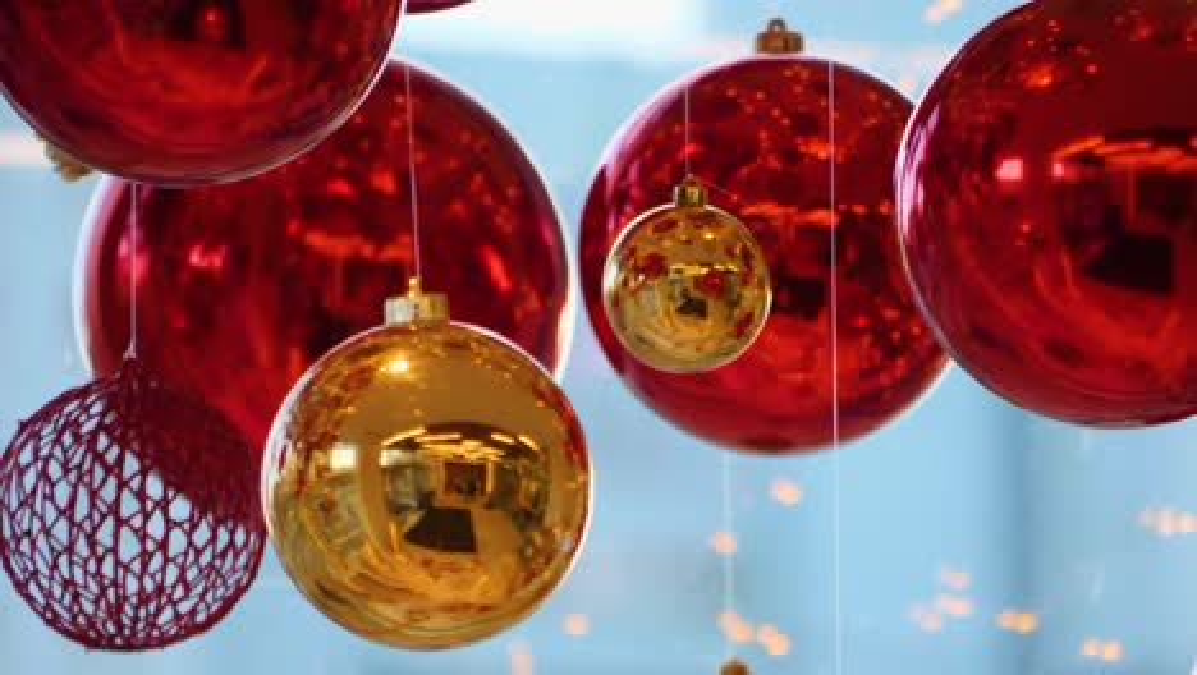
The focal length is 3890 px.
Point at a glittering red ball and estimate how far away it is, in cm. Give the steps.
Location: (328, 254)
Edges: (78, 315), (548, 198)
Size in the image = sqrt((548 - 78)**2 + (315 - 198)**2) = 484 px
Real size ~ 18.0 cm
Depth = focal length * real size / size in the image = 3890 * 18.0 / 484 = 144.7 cm
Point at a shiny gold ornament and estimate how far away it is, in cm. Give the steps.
Location: (425, 481)
Edges: (413, 285), (441, 648)
Size in the image = sqrt((441 - 413)**2 + (648 - 285)**2) = 364 px
Real size ~ 11.9 cm
Depth = focal length * real size / size in the image = 3890 * 11.9 / 364 = 127.2 cm
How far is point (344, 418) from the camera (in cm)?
127.7
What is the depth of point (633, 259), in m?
1.44
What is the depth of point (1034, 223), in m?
1.23
